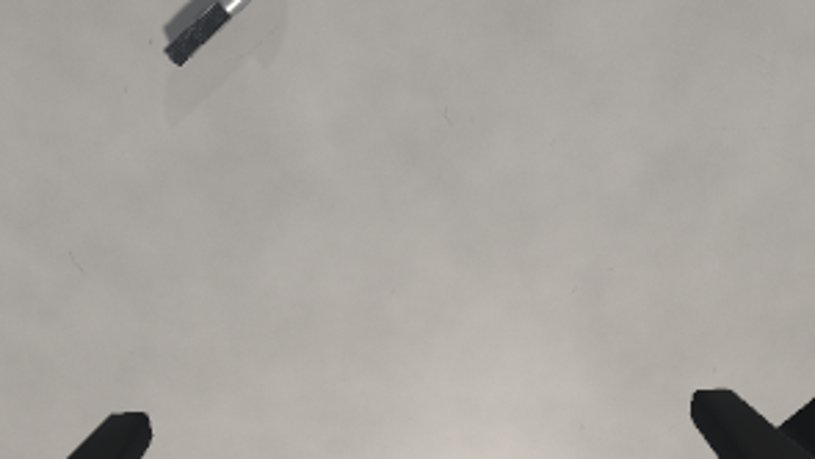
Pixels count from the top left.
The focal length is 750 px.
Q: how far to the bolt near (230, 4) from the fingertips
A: roughly 24.6 centimetres
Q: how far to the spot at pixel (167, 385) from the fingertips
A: roughly 28.6 centimetres
